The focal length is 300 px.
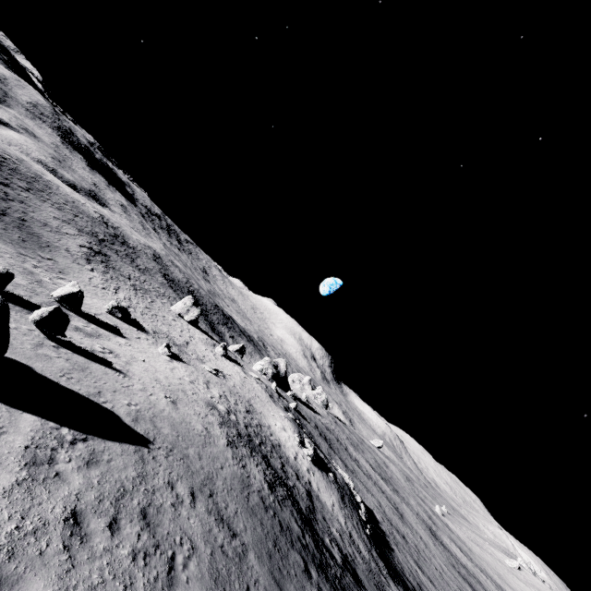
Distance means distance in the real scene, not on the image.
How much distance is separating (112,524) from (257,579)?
18.3ft

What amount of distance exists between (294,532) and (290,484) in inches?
260

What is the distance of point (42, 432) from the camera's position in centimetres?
892

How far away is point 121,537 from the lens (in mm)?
7648

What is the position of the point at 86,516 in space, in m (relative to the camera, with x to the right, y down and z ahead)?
(-5.28, 5.58, 7.46)

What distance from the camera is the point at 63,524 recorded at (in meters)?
6.88

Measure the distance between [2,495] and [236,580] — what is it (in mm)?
7103

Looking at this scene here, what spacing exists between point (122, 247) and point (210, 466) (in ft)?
233

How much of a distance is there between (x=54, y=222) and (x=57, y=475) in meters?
55.4

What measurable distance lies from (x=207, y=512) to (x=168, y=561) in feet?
10.8

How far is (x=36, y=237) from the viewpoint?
3931 cm

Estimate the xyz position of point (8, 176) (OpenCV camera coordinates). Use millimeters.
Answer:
(-45605, -18873, 47000)

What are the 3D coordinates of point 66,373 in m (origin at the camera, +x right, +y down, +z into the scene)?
(-10.00, 3.40, 12.88)

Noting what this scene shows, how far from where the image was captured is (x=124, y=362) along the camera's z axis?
1970 centimetres

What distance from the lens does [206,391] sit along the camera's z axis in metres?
27.2

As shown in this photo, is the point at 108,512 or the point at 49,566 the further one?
the point at 108,512

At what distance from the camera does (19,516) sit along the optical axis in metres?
6.39

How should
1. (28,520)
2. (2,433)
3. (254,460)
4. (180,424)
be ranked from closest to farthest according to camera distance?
(28,520)
(2,433)
(180,424)
(254,460)

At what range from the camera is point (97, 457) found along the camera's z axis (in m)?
9.55

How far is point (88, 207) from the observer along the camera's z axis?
74250 millimetres

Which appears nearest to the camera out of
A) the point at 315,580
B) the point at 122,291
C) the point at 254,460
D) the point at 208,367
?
the point at 315,580

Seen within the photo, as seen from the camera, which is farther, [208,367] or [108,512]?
[208,367]

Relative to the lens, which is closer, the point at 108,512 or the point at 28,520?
the point at 28,520
